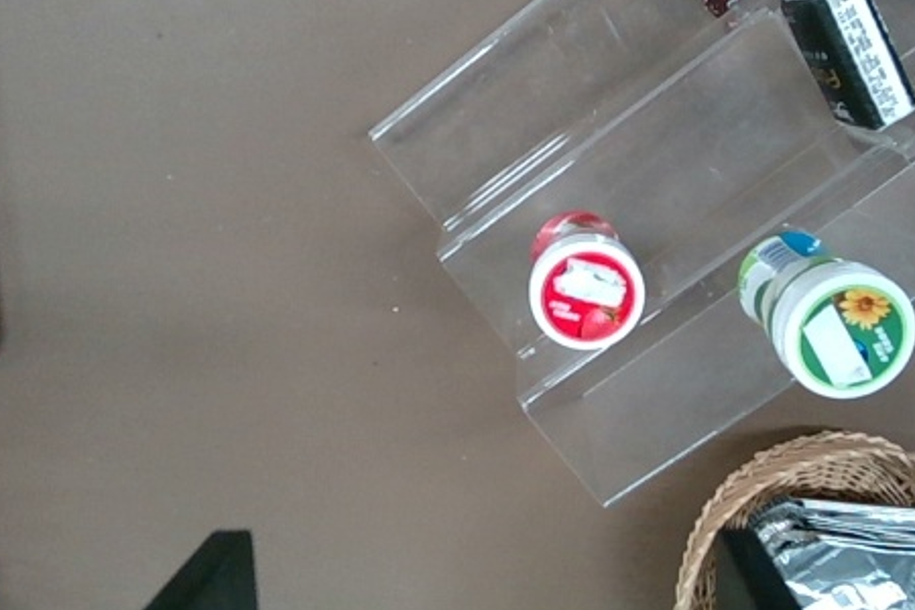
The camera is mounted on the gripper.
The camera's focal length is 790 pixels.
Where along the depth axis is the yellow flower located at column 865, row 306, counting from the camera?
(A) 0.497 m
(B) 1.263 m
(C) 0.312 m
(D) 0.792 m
C
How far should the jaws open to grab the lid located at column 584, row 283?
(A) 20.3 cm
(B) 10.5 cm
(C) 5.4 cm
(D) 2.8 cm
C
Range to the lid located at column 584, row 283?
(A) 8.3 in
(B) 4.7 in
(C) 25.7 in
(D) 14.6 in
D
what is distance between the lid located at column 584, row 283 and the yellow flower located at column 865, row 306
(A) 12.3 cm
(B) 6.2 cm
A
